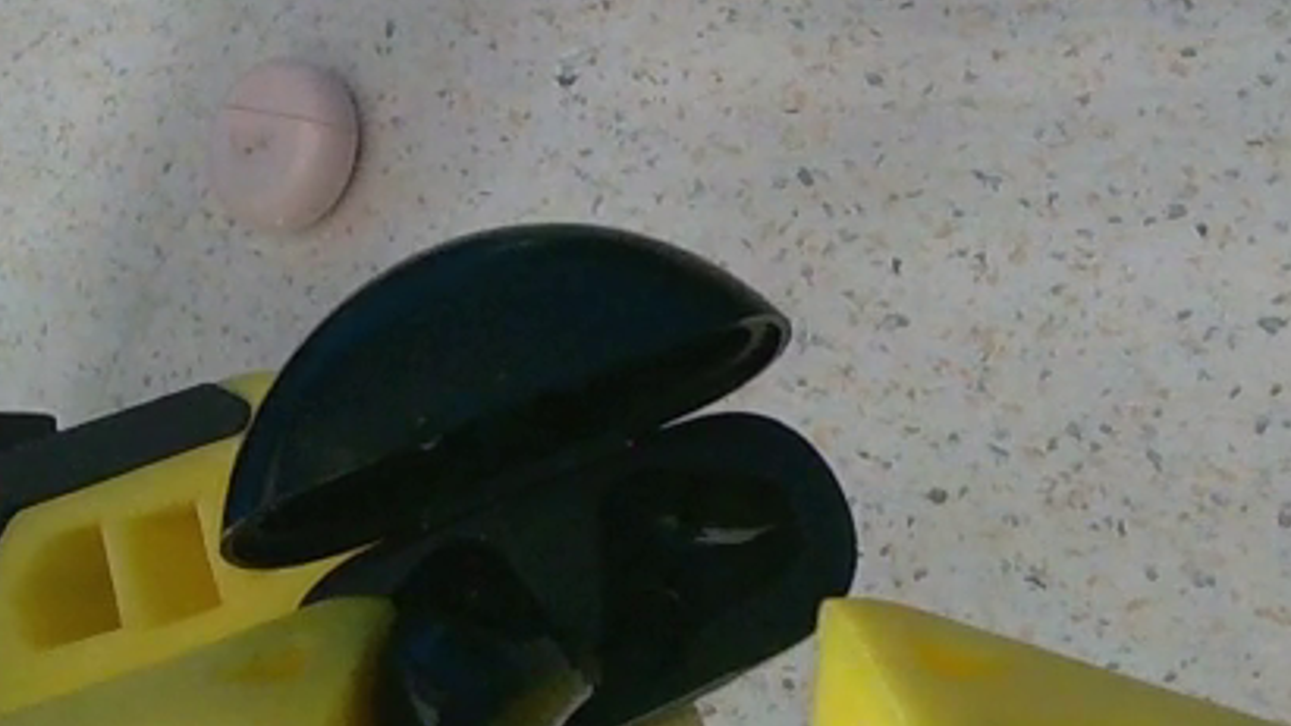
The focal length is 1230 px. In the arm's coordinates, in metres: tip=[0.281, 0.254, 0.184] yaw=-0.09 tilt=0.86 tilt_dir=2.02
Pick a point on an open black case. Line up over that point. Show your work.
Open black case: pixel (588, 526)
Spot straight below the gripper: (604, 661)
Offset right in the picture ≈ -0.004 m
Offset up in the picture ≈ 0.010 m
Picture right, in the arm's axes = (cos(yaw), sin(yaw)) = (cos(-0.09), sin(-0.09)) = (0.996, -0.090)
Picture up, in the arm's axes = (-sin(yaw), cos(yaw)) = (0.090, 0.996)
Move = offset right * picture right + offset up * picture up = -0.004 * (0.996, -0.090) + 0.010 * (0.090, 0.996) = (-0.003, 0.010) m
New position = tip + move = (0.281, 0.254) + (-0.003, 0.010) = (0.278, 0.264) m
Distance to move = sqrt((-0.003)^2 + 0.010^2) = 0.010 m
Lined up to begin with (within 0.02 m)? 0.010 < 0.02, so yes
